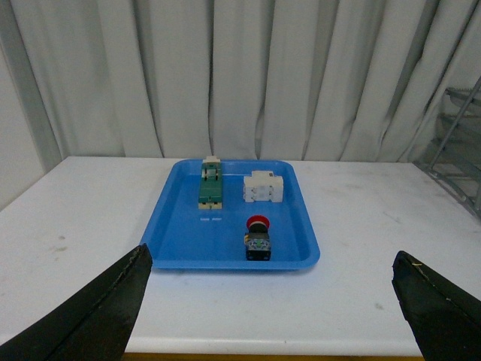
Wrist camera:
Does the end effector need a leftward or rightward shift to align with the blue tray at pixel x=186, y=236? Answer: left
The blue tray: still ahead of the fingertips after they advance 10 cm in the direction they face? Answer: yes
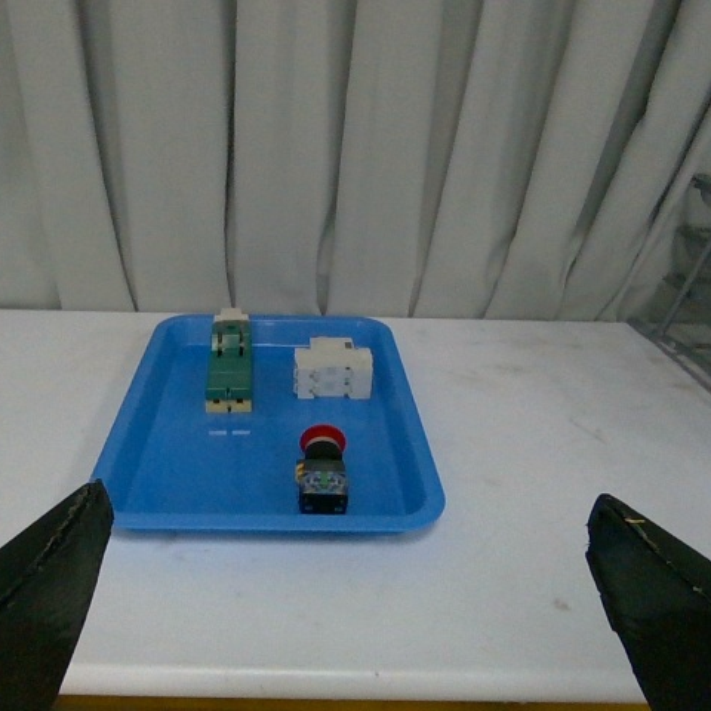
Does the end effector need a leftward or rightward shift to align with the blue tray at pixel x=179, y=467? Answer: left
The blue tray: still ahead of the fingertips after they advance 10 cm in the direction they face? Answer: yes
